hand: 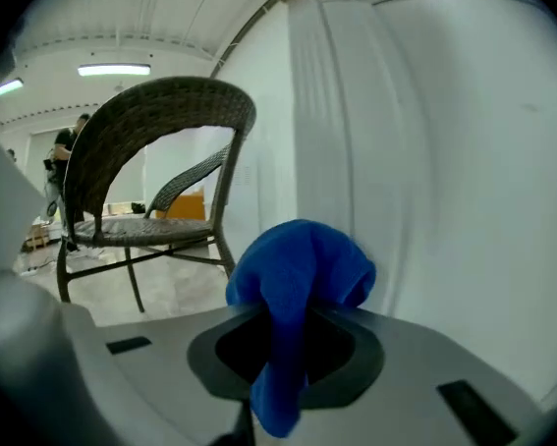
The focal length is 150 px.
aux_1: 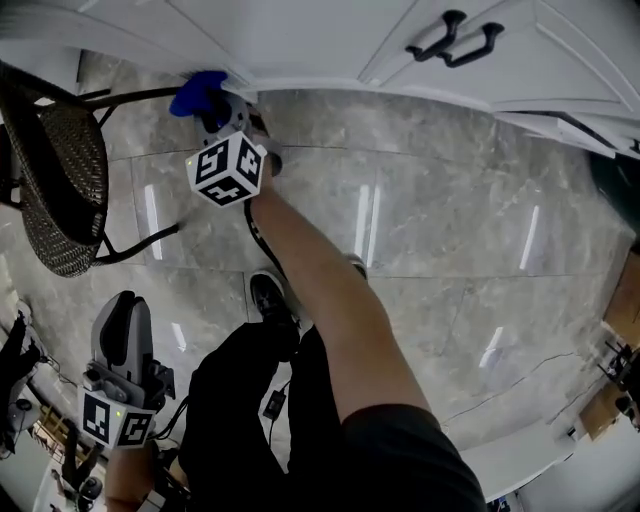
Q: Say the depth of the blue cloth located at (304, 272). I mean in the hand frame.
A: about 3.8 inches
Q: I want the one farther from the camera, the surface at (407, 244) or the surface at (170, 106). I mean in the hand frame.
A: the surface at (170, 106)
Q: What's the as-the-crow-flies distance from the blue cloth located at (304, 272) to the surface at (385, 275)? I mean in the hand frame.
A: about 2.2 inches
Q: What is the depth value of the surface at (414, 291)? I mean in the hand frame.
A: about 2.7 inches
